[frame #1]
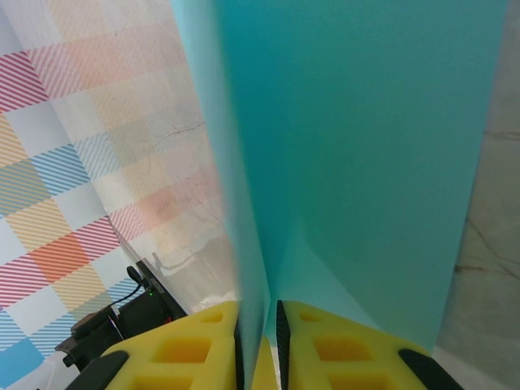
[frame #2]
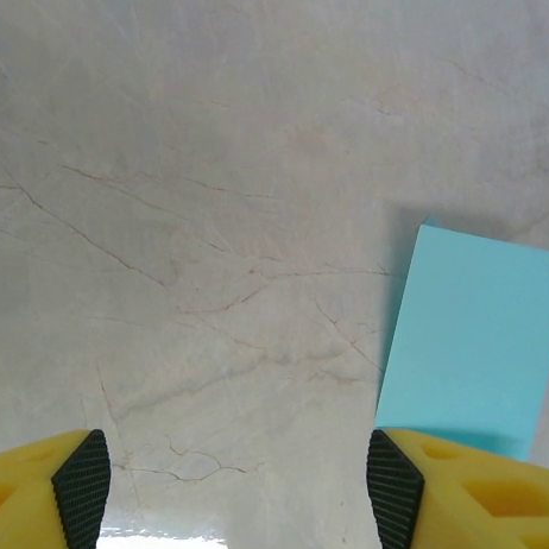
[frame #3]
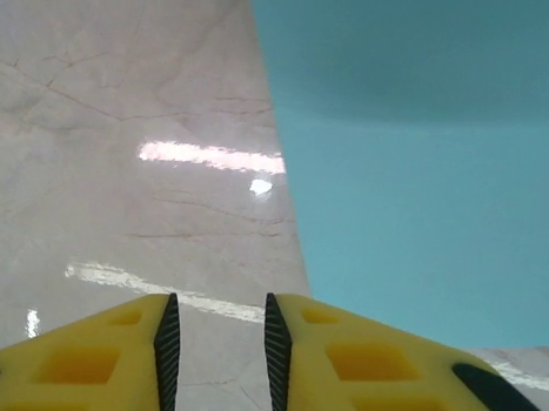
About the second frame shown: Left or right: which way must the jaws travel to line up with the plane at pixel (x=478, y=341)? Right
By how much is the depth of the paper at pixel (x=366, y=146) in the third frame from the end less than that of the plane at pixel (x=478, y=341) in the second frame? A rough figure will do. 158 millimeters
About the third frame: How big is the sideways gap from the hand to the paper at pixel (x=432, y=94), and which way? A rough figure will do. Right 58 millimeters
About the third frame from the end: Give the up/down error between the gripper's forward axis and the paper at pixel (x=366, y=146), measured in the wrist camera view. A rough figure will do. Up 51 millimeters
